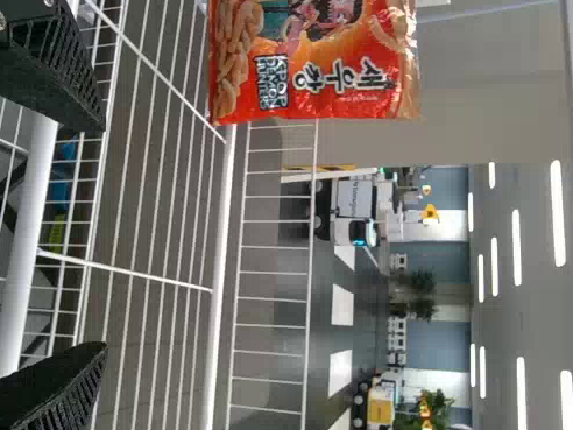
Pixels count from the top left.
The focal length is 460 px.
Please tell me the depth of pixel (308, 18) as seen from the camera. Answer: 434 mm
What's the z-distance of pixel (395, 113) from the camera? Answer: 458 mm
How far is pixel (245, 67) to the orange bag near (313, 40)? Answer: 70 mm
